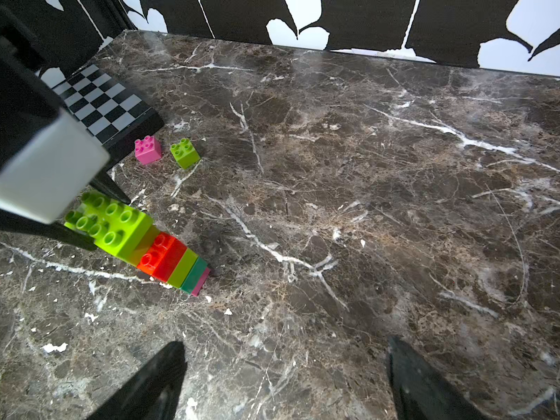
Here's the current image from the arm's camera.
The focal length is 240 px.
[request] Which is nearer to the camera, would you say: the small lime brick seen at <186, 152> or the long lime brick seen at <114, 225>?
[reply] the long lime brick
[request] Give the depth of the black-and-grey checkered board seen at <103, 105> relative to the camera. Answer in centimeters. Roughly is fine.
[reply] around 43 cm
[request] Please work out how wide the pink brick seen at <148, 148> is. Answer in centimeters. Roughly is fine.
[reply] around 4 cm
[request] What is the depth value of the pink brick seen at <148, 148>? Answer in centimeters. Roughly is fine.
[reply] around 36 cm
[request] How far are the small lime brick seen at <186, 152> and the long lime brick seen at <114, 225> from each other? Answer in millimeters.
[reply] around 211 mm
